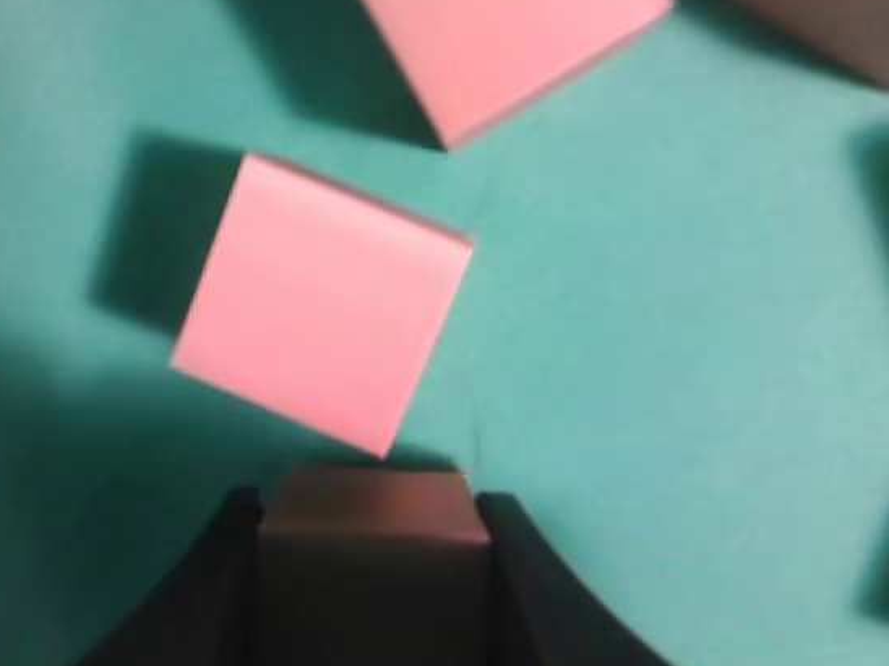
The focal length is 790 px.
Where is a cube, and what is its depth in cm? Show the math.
Location: (328, 287)
Endpoints: (208, 259), (430, 349)
Size in the image = √((430 − 208)² + (349 − 259)²) = 240 px
Actual size ≈ 3.0 cm
Distance = focal length × actual size ÷ size in the image = 790 × 3.0 ÷ 240 = 9.9 cm
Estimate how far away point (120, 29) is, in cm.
13.0
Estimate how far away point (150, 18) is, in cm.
12.9
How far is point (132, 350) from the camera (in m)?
0.135
